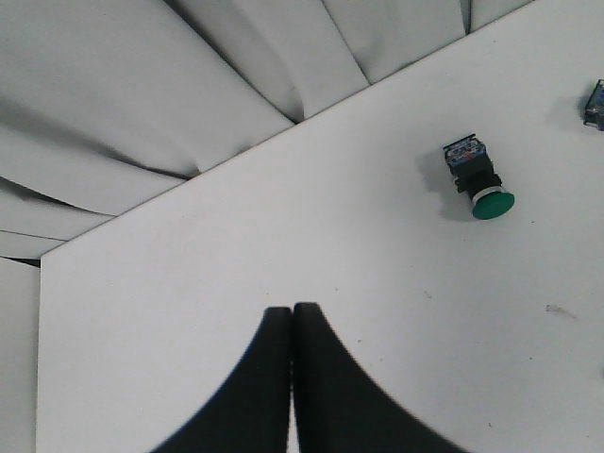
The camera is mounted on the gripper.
Judge whether point (x=106, y=122) lies more than 200 millimetres away from the camera. Return JSON.

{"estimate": true}

distance from camera to point (x=306, y=280) in millimeters? Roughly is fine. Return JSON.

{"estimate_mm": 499}

Figure out the depth difference between point (x=159, y=109) and the closer point (x=371, y=427)
Answer in millimeters. Roughly is fine. Return JSON.

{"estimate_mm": 402}

Distance between point (x=343, y=348) and point (x=306, y=280) please
Answer in millimeters. Roughly is fine. Return JSON.

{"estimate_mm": 415}

Is it more than 1000 millimetres from the camera to point (x=492, y=44)? Return JSON.

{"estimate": false}

How far is point (x=343, y=348) from where the picture was taken in millimeters? Roughly is fine. Return JSON.

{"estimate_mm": 87}

Guess how far point (x=394, y=405) is from the lens. Answer in millimeters. Roughly is fine. Return JSON.

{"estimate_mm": 69}

